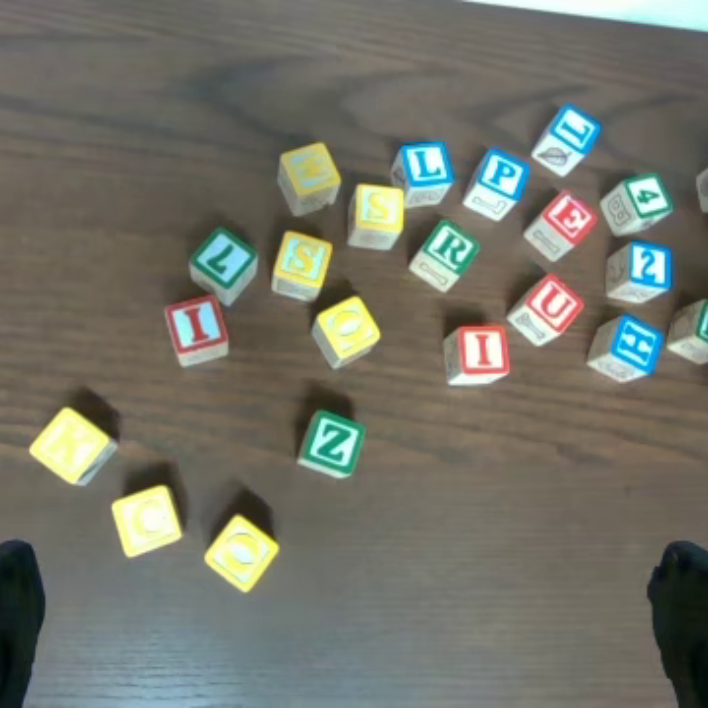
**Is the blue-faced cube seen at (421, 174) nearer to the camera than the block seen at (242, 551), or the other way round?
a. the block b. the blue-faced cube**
a

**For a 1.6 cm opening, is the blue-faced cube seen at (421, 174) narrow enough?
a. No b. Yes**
a

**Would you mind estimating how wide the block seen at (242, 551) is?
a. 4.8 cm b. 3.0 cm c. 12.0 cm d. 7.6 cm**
b

